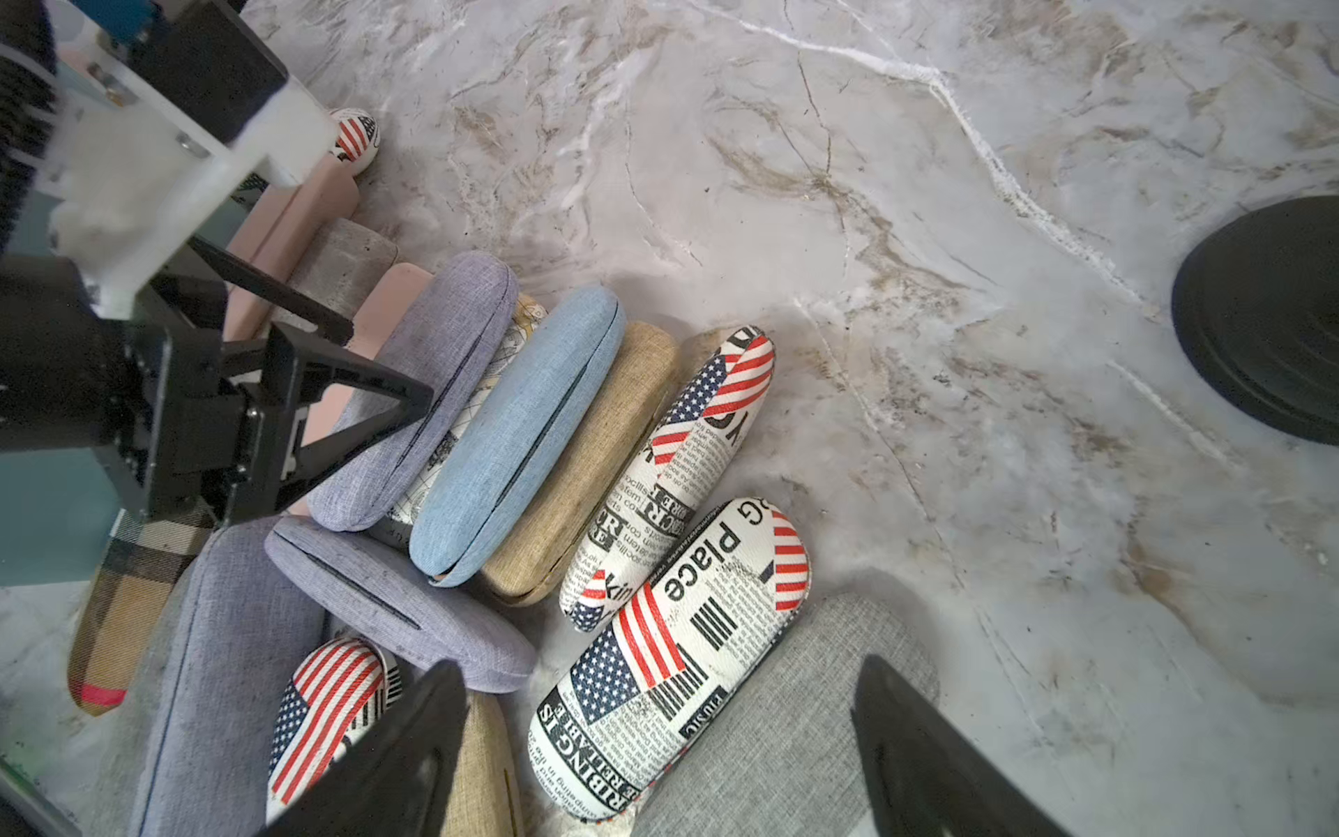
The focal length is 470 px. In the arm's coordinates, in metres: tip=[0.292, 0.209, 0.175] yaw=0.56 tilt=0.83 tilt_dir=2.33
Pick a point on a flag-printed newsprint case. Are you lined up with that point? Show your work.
Flag-printed newsprint case: at (685, 640)
Where the gripper would land, going straight down: (721, 636)
Offset right in the picture: about -0.015 m
Offset up in the picture: about -0.002 m
Picture right, in the arm's axes = (cos(yaw), sin(yaw)) = (cos(0.56), sin(0.56)) = (0.847, 0.531)
Picture up, in the arm's axes = (-sin(yaw), cos(yaw)) = (-0.531, 0.847)
Move = offset right * picture right + offset up * picture up = -0.015 * (0.847, 0.531) + (-0.002) * (-0.531, 0.847) = (-0.012, -0.010) m
Goal = tip + move = (0.292, 0.209) + (-0.012, -0.010) = (0.280, 0.199) m
Length of the move = sqrt((-0.012)^2 + (-0.010)^2) = 0.016 m
Lined up (within 0.02 m)? 0.016 < 0.02, so yes
